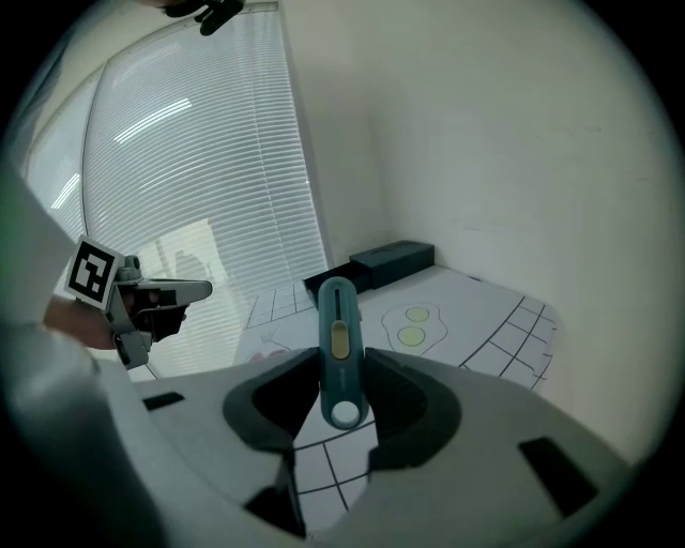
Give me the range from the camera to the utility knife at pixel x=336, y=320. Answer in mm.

107 millimeters.

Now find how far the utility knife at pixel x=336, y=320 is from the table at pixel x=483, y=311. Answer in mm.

301 millimeters.

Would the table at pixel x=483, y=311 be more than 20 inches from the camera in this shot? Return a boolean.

False

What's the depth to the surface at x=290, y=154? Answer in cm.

49.4 centimeters.

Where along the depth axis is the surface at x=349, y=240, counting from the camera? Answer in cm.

60.9 centimeters.

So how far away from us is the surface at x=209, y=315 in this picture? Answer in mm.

534 millimeters.

